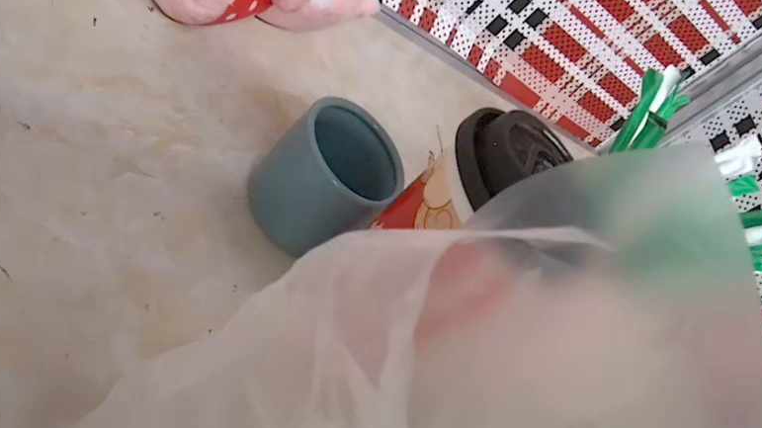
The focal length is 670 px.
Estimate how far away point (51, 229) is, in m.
0.331
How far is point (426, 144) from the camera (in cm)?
61.1
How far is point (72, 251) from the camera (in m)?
0.335
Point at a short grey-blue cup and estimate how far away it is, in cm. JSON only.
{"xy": [324, 182], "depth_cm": 38.1}
